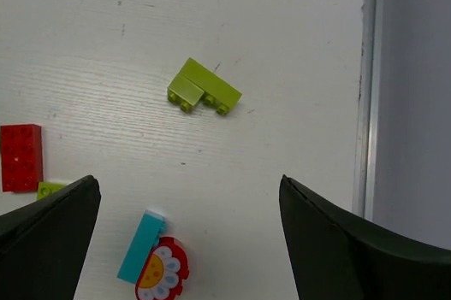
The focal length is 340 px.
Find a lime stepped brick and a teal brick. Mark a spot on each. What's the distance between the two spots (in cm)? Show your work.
Lime stepped brick: pixel (203, 86), depth ≈ 32.7 cm
Teal brick: pixel (141, 246), depth ≈ 31.0 cm
Offset in the image plane ≈ 16.1 cm
Depth offset = 32.7 - 31.0 = 1.7 cm
Distance = √(offset in the image plane² + depth offset²) = √(16.1² + 1.7²) = 16.2 cm
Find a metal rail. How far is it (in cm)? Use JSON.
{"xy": [370, 65], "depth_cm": 39.4}
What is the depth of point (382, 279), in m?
0.065
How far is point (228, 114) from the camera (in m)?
0.361
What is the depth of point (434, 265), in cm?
5.1
